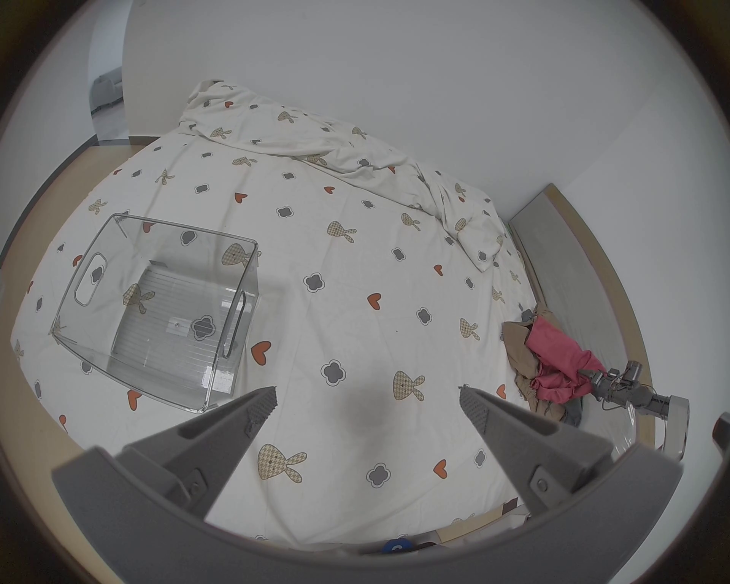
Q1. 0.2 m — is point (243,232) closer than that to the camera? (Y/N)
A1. N

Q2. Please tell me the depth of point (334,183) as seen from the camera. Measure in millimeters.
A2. 627 mm or so.

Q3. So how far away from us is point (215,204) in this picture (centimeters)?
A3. Approximately 41.5 cm.

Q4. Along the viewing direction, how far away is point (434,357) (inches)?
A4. About 17.7 in.

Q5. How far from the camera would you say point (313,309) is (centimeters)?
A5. Close to 39.7 cm.

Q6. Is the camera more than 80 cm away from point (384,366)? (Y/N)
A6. N

